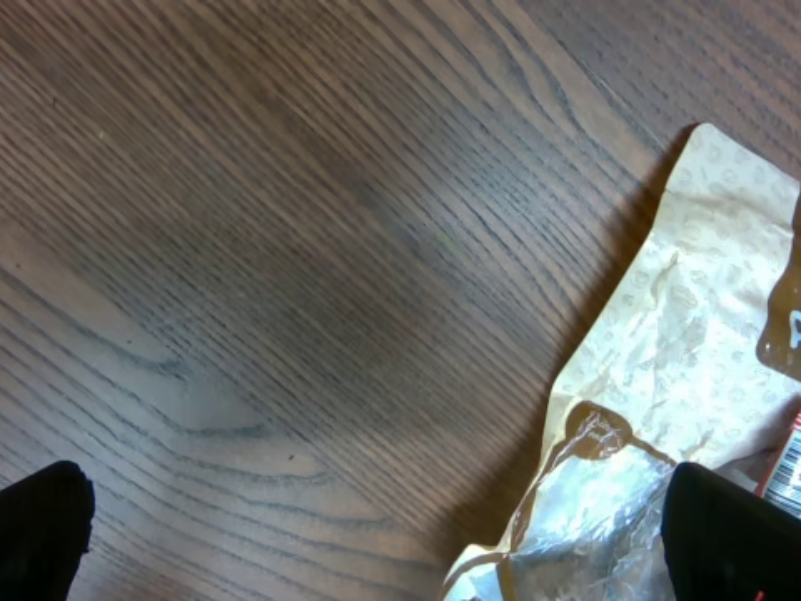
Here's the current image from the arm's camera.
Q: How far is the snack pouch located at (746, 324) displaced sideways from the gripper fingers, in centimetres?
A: Right: 11.9 cm
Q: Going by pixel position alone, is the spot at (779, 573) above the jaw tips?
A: Nope
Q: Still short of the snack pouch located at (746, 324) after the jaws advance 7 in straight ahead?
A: Nope
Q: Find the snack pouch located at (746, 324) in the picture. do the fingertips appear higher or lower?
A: Lower
